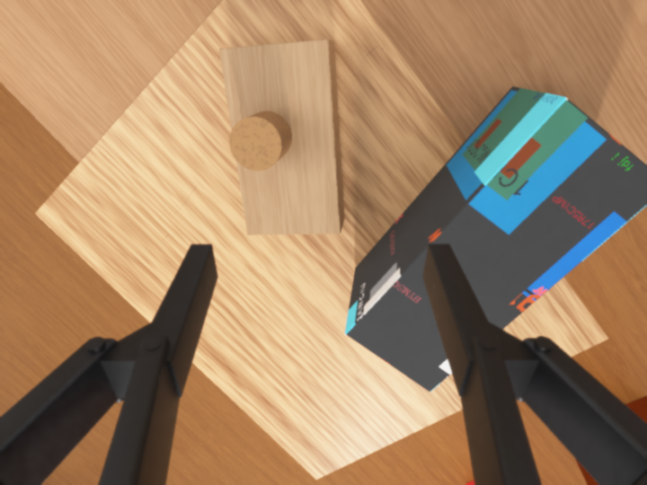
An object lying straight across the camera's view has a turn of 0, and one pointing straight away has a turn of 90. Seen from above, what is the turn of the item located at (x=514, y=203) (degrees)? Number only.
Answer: 55
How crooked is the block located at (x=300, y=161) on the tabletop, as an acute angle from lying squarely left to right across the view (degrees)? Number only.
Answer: 86
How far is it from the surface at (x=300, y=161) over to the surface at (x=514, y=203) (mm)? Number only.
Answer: 144
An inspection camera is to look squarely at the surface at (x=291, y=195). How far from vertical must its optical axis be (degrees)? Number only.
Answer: 0
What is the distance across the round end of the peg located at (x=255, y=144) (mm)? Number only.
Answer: 34
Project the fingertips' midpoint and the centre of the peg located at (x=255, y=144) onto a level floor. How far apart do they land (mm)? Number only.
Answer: 63
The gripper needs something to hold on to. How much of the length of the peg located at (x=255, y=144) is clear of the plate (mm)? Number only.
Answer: 32
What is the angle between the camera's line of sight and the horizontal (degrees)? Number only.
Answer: 66
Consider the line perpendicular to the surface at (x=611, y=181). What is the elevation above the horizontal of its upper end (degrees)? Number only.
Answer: 90
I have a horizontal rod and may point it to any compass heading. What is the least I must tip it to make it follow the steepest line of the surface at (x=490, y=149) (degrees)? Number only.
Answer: 90
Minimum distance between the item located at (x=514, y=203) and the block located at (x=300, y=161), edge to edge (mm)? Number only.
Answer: 34
